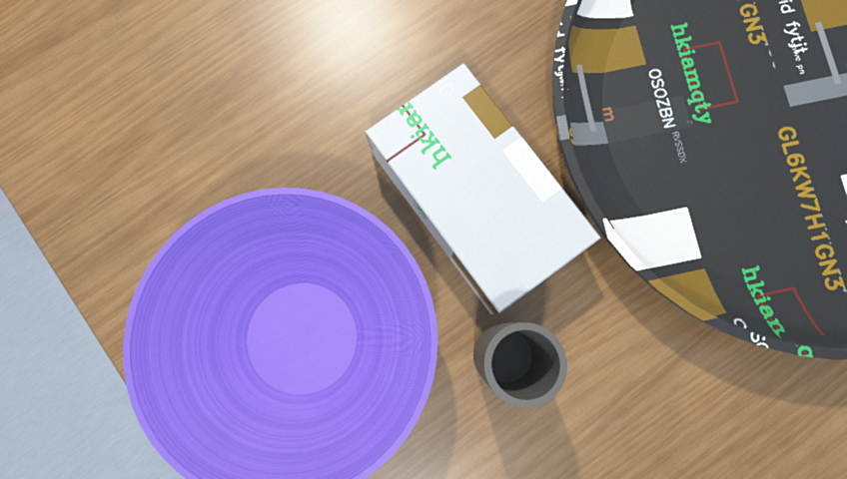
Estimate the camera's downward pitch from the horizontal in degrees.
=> 82°
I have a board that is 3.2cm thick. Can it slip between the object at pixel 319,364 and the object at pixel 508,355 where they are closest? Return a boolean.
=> false
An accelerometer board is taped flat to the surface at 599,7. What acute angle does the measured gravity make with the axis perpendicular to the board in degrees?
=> 29°
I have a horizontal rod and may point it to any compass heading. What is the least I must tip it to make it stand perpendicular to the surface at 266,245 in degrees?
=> 43°
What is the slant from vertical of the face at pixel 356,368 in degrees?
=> 46°
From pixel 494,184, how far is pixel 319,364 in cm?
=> 12.8cm
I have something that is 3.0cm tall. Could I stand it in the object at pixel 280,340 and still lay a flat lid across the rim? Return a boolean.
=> true
